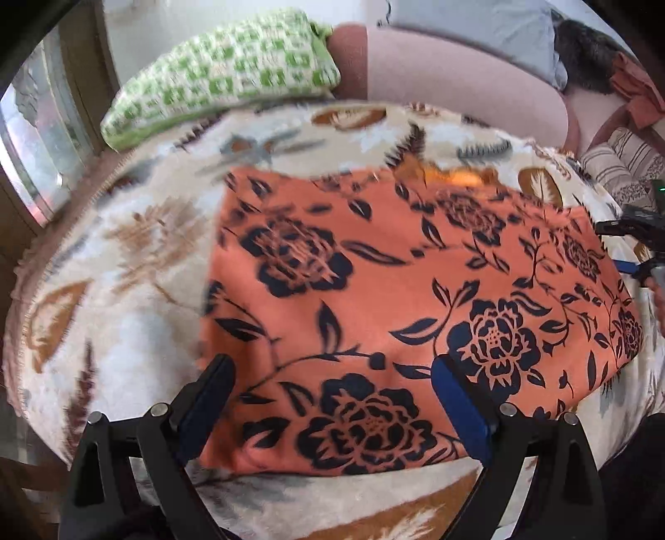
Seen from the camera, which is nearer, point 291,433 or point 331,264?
point 291,433

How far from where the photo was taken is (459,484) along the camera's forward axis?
11.5 cm

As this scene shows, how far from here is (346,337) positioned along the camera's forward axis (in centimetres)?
14.8

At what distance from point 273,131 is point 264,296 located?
0.319 meters

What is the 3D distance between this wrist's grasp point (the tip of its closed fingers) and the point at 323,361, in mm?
14

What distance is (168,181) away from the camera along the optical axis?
28.3 centimetres

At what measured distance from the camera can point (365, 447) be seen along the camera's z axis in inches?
4.61

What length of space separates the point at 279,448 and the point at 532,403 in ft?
0.529

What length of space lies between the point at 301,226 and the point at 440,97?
0.548 m

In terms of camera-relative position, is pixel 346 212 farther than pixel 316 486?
Yes

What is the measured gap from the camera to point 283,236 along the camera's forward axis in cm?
18.2

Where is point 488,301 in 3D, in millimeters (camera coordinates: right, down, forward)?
(113, 12, 159)

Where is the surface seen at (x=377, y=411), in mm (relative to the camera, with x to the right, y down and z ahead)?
(26, 71, 131)

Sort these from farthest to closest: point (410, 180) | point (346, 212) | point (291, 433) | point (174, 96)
1. point (174, 96)
2. point (410, 180)
3. point (346, 212)
4. point (291, 433)

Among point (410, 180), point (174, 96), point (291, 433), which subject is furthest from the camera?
point (174, 96)

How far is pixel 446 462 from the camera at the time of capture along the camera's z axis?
0.124m

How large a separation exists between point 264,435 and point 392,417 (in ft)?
0.232

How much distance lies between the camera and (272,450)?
0.363ft

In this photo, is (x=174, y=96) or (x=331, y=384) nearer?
(x=331, y=384)

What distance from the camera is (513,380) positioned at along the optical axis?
128mm

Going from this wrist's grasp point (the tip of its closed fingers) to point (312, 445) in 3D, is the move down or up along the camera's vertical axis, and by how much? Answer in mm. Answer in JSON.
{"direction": "down", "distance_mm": 50}

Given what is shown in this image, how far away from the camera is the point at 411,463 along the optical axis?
112mm

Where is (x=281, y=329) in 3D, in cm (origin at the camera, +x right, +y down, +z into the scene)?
(-2.9, 2.5, 14.5)

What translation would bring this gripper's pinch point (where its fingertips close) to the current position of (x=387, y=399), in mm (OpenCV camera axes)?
(33, 31, 4)

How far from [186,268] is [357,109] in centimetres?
43.0

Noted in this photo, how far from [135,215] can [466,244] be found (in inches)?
14.64

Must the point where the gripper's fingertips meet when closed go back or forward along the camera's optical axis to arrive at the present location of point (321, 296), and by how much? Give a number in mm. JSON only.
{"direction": "forward", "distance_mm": 28}
